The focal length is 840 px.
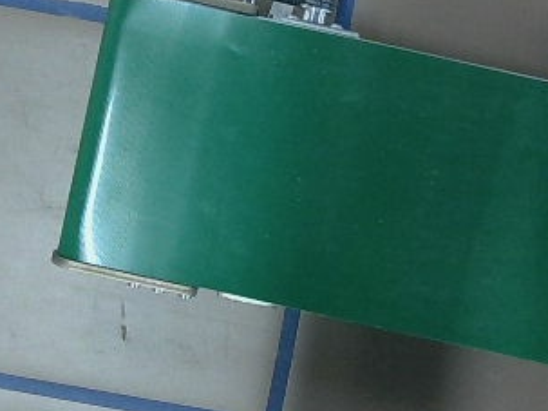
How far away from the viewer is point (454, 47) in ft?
1.68

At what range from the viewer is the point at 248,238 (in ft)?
1.48

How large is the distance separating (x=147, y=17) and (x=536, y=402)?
1.108 ft

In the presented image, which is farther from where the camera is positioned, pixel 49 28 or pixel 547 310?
pixel 49 28

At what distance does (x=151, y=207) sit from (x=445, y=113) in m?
0.17

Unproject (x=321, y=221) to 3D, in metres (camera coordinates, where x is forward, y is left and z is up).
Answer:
(0.451, -0.025, -0.008)

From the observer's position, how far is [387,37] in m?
0.51

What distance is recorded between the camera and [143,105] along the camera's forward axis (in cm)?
44.2

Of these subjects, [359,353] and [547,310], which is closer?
[547,310]

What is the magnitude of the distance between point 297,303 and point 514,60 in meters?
0.20

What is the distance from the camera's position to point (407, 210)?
0.45m

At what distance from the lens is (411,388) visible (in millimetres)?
540

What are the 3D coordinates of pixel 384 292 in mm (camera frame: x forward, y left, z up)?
(456, -59, -46)

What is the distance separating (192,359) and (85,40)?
21.0 cm

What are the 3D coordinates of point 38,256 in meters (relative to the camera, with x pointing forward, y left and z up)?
(0.525, 0.147, -0.032)

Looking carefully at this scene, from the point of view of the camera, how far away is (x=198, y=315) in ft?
1.74

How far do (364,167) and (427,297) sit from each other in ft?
0.26

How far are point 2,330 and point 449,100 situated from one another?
1.011 feet

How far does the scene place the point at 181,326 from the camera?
0.53m

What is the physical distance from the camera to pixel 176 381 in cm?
53.7

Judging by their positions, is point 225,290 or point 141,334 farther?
point 141,334
